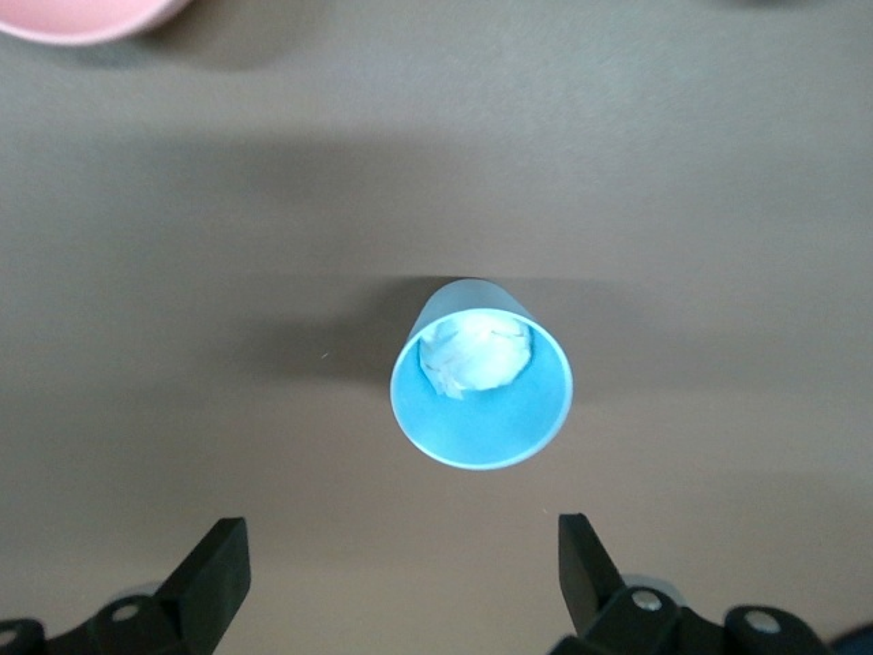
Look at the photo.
Between saying the pink bowl @ column 92, row 26 is on the photo's right and saying it is on the photo's left, which is the mistake, the second or the first?

the first

If the pink bowl @ column 92, row 26 swapped spots with whatever lies at the centre of the frame, would the centre item head right or left?

left

